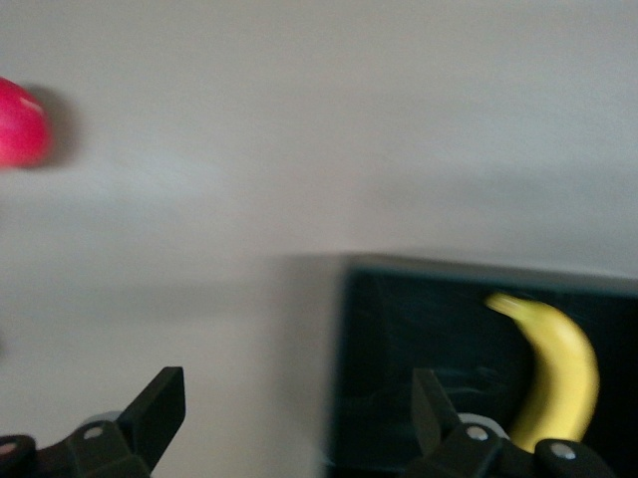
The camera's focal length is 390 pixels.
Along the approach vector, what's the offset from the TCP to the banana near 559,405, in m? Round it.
About 0.17 meters.
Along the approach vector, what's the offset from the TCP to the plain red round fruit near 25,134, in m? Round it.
About 0.14 meters.
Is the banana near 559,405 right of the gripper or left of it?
Right.
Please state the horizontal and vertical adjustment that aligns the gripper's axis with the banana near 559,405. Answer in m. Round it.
Right: 0.22 meters / down: 0.10 meters.
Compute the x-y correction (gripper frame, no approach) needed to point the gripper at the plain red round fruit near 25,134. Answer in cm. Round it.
Left: 22 centimeters / up: 13 centimeters.
